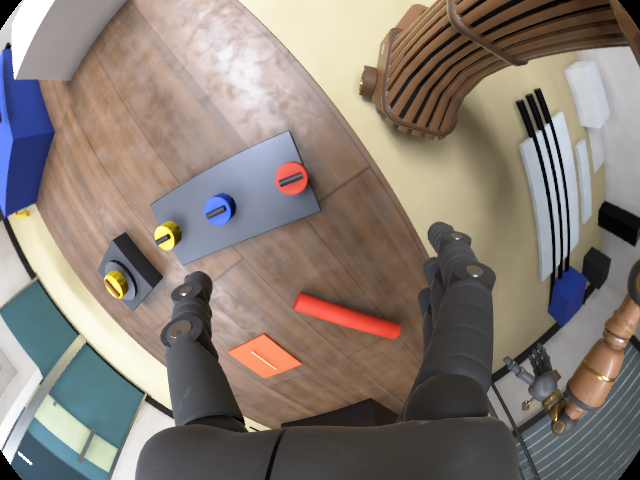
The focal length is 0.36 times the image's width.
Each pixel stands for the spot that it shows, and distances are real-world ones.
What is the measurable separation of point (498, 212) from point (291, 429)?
163.3 cm

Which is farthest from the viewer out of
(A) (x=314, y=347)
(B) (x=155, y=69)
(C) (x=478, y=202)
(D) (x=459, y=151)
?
(C) (x=478, y=202)

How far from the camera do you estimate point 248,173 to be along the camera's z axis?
318 mm

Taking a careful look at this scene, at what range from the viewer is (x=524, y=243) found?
4.141 ft

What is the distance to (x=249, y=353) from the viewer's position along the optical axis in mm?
480

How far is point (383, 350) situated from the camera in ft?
1.612

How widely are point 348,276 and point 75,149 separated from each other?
2.206 feet

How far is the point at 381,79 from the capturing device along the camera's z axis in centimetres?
72.2

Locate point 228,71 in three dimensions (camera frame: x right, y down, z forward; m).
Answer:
(-0.138, -0.254, 0.264)

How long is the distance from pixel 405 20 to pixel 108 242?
123.3 centimetres

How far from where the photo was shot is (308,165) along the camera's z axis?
0.328m

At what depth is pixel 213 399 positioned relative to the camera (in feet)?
0.174

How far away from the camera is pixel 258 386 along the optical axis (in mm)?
554

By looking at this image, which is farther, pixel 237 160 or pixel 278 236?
pixel 278 236

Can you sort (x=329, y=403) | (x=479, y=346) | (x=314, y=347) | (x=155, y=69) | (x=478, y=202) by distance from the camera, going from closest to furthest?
(x=479, y=346)
(x=155, y=69)
(x=314, y=347)
(x=329, y=403)
(x=478, y=202)

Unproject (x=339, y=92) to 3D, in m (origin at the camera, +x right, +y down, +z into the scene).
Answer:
(0.091, -0.692, 0.928)

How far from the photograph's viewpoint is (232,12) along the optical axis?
21.8 cm

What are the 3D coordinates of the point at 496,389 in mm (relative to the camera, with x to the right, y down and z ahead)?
(2048, 1735, 1714)

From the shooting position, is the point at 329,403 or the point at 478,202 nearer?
the point at 329,403

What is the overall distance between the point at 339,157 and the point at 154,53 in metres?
0.386

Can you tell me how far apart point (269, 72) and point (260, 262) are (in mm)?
309

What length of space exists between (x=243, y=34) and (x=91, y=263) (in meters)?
0.632

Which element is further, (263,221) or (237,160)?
(263,221)
